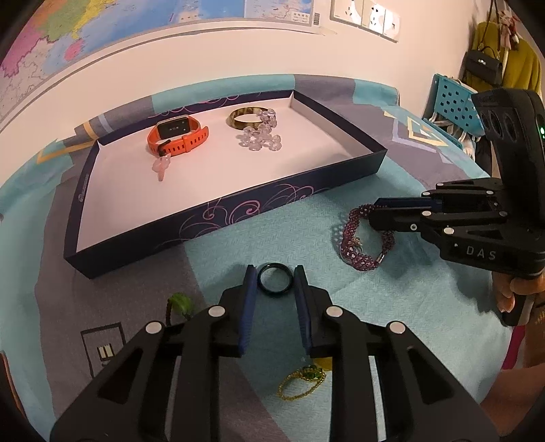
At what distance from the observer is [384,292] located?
12.4 centimetres

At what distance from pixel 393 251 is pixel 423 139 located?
0.292 metres

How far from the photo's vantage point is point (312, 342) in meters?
0.067

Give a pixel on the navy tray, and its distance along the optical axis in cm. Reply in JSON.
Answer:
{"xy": [238, 218], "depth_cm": 15.0}

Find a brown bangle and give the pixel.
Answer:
[245, 117]

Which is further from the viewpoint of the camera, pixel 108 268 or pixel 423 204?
pixel 423 204

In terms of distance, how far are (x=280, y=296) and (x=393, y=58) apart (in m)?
0.650

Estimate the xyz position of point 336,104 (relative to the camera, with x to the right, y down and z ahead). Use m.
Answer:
(0.116, -0.214, 0.337)

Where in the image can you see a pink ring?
(161, 167)

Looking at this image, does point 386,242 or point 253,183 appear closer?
point 386,242

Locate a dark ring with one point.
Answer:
(275, 276)

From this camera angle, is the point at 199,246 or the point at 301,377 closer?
the point at 301,377

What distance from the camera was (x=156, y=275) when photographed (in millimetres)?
122

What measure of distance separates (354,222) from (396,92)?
1.840 ft

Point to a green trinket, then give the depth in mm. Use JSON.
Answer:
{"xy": [178, 303], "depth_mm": 103}

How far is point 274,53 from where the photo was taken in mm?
289

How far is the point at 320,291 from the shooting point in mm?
95

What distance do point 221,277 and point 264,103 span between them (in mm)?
256

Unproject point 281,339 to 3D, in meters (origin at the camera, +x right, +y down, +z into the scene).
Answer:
(0.004, 0.068, 0.105)

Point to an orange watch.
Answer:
(176, 136)

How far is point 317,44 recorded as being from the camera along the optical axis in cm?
30.0

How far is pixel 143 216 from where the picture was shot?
14.9cm

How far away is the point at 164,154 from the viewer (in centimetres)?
19.2
